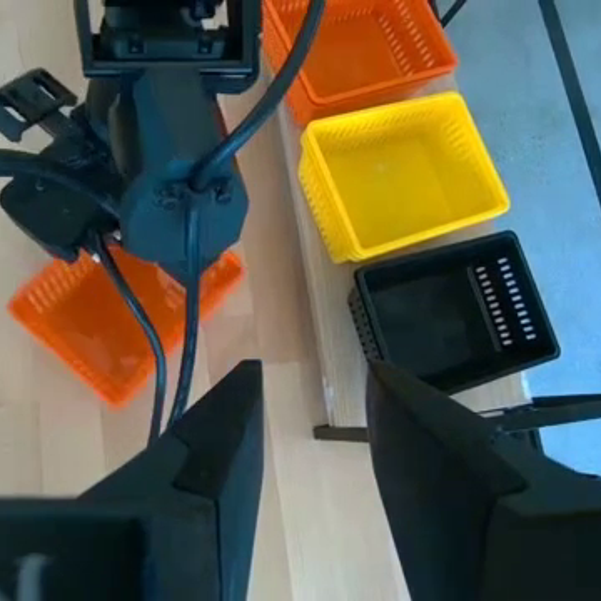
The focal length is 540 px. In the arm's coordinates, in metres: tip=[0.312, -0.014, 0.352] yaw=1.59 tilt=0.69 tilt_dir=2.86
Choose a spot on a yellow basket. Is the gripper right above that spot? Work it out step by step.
Yellow basket: at (399, 181)
Spot straight below the gripper: (161, 443)
Error right in the image ≈ 0.201 m
Error up in the image ≈ 0.235 m
Image right, in the arm's axes = (cos(yaw), sin(yaw)) = (cos(1.59), sin(1.59)) = (-0.019, 1.000)
Image up, in the arm's axes = (-sin(yaw), cos(yaw)) = (-1.000, -0.019)
Move = error right × image right + error up × image up = 0.201 × (-0.019, 1.000) + 0.235 × (-1.000, -0.019) = (-0.239, 0.197) m
New position = tip + move = (0.312, -0.014) + (-0.239, 0.197) = (0.073, 0.183) m
Length of the move = √((-0.239)² + 0.197²) = 0.310 m
Lined up (within 0.02 m)? 0.310 ≥ 0.02, so no
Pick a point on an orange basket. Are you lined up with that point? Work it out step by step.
Orange basket: at (70, 308)
Spot straight below the gripper: (161, 443)
Error right in the image ≈ -0.083 m
Error up in the image ≈ 0.111 m
Image right, in the arm's axes = (cos(yaw), sin(yaw)) = (cos(1.59), sin(1.59)) = (-0.019, 1.000)
Image up, in the arm's axes = (-sin(yaw), cos(yaw)) = (-1.000, -0.019)
Move = error right × image right + error up × image up = -0.083 × (-0.019, 1.000) + 0.111 × (-1.000, -0.019) = (-0.109, -0.085) m
New position = tip + move = (0.312, -0.014) + (-0.109, -0.085) = (0.203, -0.099) m
Length of the move = √((-0.109)² + (-0.085)²) = 0.138 m
Lined up (within 0.02 m)? 0.138 ≥ 0.02, so no
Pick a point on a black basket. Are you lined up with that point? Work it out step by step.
Black basket: at (448, 314)
Spot straight below the gripper: (161, 443)
Error right in the image ≈ 0.249 m
Error up in the image ≈ 0.115 m
Image right, in the arm's axes = (cos(yaw), sin(yaw)) = (cos(1.59), sin(1.59)) = (-0.019, 1.000)
Image up, in the arm's axes = (-sin(yaw), cos(yaw)) = (-1.000, -0.019)
Move = error right × image right + error up × image up = 0.249 × (-0.019, 1.000) + 0.115 × (-1.000, -0.019) = (-0.120, 0.247) m
New position = tip + move = (0.312, -0.014) + (-0.120, 0.247) = (0.192, 0.233) m
Length of the move = √((-0.120)² + 0.247²) = 0.275 m
Lined up (within 0.02 m)? 0.275 ≥ 0.02, so no
